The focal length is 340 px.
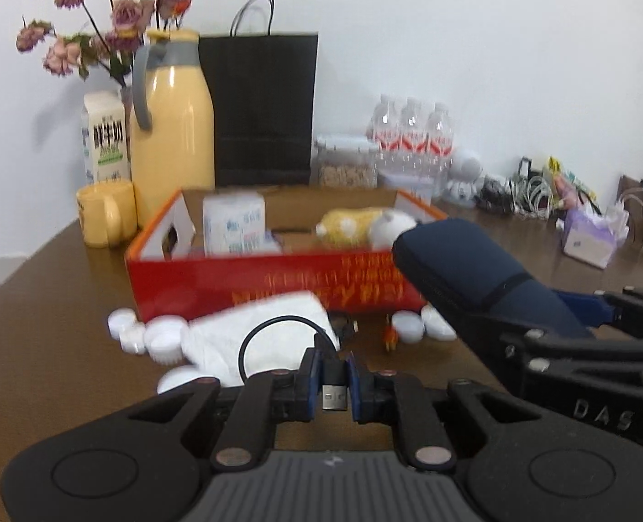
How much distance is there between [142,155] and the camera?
17.39 inches

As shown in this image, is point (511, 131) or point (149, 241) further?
point (511, 131)

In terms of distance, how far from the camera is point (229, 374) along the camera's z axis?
0.719ft

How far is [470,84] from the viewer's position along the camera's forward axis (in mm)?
678

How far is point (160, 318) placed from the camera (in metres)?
0.276

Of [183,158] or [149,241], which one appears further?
[183,158]

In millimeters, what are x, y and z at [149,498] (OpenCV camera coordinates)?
(-30, 40, 42)

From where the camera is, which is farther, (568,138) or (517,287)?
(568,138)

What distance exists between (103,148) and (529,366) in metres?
0.650

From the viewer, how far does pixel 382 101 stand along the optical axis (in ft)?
2.195

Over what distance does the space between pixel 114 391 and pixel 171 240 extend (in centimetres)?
20.2

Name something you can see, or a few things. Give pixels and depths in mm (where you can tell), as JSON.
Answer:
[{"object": "case", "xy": [465, 265], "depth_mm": 173}, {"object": "plush toy", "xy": [365, 227], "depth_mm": 404}, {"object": "tissue pack", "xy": [233, 224], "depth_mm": 340}, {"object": "box", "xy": [255, 284], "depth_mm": 277}, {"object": "table", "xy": [50, 334], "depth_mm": 252}, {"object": "short black cable", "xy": [290, 318]}]

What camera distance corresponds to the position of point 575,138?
750 mm

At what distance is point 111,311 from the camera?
11.70 inches

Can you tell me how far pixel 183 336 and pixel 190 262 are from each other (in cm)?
5.9

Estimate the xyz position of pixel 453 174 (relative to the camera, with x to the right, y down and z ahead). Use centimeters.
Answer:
(30.4, -20.4, 73.5)

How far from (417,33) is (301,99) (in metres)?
0.336

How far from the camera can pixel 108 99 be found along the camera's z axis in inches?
18.89
